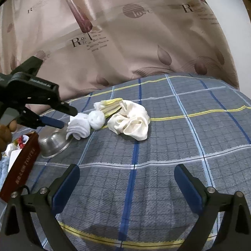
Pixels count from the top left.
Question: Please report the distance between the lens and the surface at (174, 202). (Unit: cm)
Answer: Approx. 10.4 cm

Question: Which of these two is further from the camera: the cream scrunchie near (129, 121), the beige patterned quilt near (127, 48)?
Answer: The beige patterned quilt

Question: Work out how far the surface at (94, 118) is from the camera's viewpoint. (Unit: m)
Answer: Approx. 0.267 m

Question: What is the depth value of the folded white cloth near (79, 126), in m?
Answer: Approx. 0.248 m

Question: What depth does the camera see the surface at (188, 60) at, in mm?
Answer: Approx. 387 mm

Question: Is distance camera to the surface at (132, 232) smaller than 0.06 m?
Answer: No

